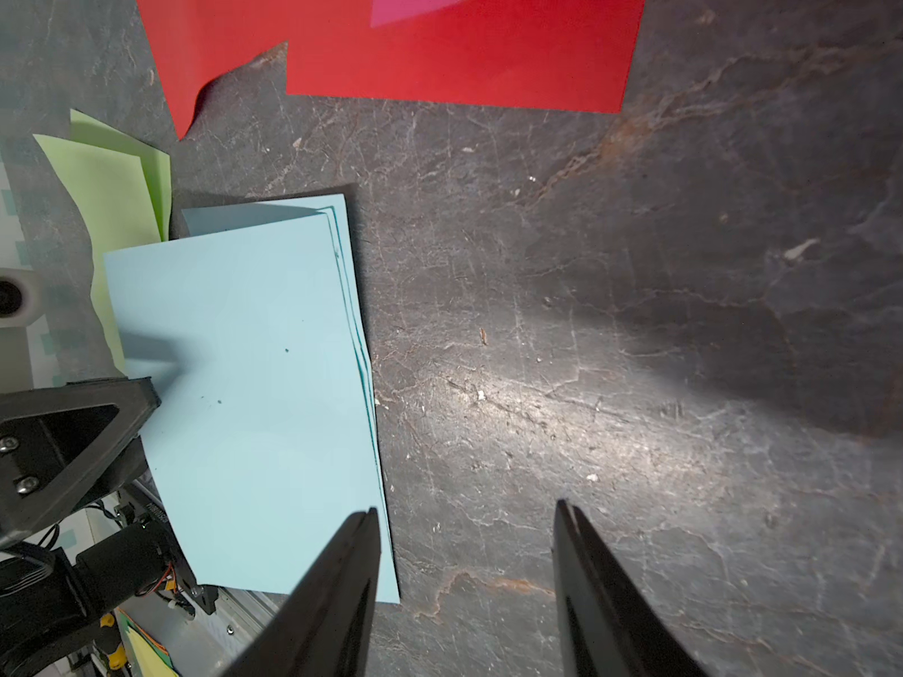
Input: Does pushing the gripper 160 millimeters ahead make its fingertips overshoot the red paper at column 485, row 52? Reply YES or NO.
Output: YES
Input: Which vertical direction in the image leads the gripper away from the red paper at column 485, row 52?
Output: Down
Input: Answer left or right: which side of the blue paper at column 236, row 308 is the hand on in the photo?
Output: Right
Input: quick one: does the blue paper at column 236, row 308 move right or left to get to the red paper at column 485, row 52?
Output: Right
Input: Would the fingertips stop short of being level with the blue paper at column 236, row 308 if the gripper moved 65 millimeters the way it points? Reply YES or NO.
Output: YES
Input: can you tell me if the red paper at column 485, row 52 is down or up from the blue paper at column 236, row 308 in the picture?
Output: Up
